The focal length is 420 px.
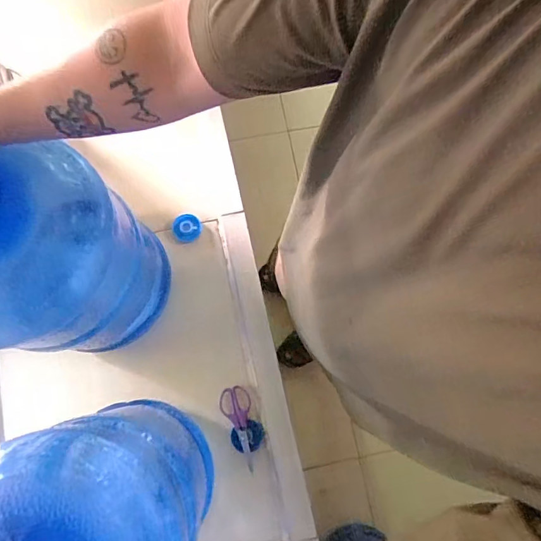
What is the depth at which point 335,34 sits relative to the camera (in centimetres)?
27.6

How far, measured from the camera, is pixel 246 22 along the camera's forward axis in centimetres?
28.8

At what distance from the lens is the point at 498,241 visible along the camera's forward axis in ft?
0.724

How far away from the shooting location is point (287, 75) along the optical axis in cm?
31.1

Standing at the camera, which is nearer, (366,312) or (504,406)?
(504,406)

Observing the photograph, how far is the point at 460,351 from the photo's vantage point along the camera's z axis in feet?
0.849

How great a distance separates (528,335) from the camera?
0.213 m

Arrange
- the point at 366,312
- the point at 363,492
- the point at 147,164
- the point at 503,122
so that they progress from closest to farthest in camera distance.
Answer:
the point at 503,122, the point at 366,312, the point at 147,164, the point at 363,492

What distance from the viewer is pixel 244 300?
0.812 meters

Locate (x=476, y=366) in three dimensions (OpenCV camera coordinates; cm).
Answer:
(12.1, 5.7, 24.8)

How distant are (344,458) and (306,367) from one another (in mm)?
305

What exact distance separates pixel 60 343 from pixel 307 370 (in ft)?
3.332

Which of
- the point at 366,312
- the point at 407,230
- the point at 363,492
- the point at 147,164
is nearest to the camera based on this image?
the point at 407,230

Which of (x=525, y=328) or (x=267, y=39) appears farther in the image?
(x=267, y=39)

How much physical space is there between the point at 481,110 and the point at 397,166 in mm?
64

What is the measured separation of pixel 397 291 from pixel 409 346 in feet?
0.136

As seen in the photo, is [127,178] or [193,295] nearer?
[127,178]

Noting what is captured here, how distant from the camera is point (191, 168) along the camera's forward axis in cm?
79.3

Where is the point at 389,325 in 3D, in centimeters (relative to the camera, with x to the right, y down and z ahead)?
(9.2, 4.3, 32.5)

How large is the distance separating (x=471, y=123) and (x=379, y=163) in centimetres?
7.3

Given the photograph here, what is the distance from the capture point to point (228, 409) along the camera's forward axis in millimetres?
755

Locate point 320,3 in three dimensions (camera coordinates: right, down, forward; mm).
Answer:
(32, -170, 268)

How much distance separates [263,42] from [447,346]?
0.239m
